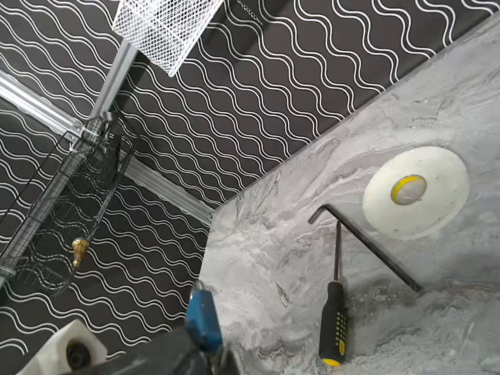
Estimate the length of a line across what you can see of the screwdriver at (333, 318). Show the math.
Real span ≈ 17.1 cm
Edge pixels: (330, 365), (341, 234)
Span in the image = √((341 - 330)² + (365 - 234)²) = 131 px
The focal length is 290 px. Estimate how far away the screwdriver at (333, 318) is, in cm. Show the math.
Distance from the camera = focal length × real span / span in the image = 290 × 17.1 / 131 = 37.9 cm
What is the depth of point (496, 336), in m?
0.24
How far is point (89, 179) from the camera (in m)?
0.73
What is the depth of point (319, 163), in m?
0.55
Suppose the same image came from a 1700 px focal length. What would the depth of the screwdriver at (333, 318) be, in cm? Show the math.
Distance from the camera = focal length × real span / span in the image = 1700 × 17.1 / 131 = 221.9 cm
